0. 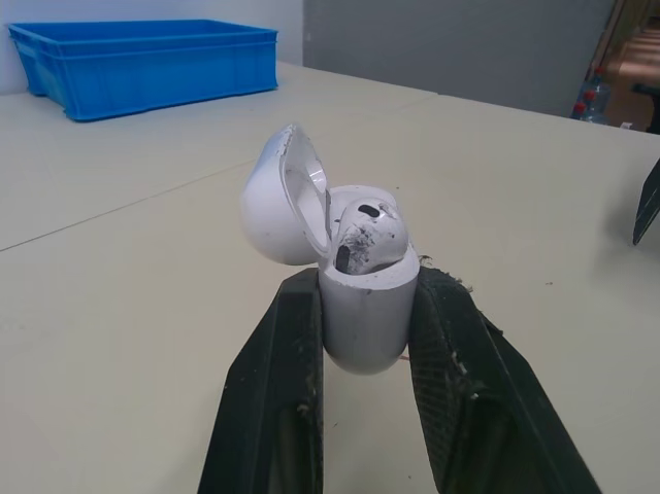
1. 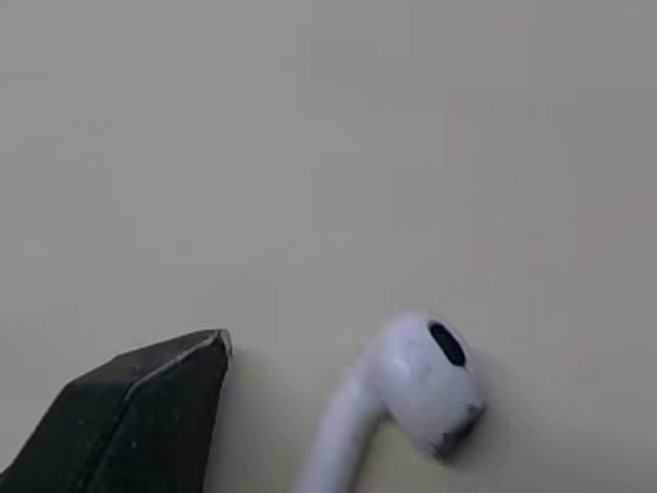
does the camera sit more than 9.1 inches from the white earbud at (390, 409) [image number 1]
no
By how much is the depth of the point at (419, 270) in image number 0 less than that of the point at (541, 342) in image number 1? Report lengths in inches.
1.0
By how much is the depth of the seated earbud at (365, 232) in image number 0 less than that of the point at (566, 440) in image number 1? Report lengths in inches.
0.8
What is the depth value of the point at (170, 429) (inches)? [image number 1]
3.2
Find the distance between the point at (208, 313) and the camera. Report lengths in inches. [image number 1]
4.2
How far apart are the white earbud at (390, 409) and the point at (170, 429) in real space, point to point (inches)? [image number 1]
1.1
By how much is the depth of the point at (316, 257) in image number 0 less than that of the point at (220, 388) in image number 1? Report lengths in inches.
0.8
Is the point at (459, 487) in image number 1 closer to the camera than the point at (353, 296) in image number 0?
no
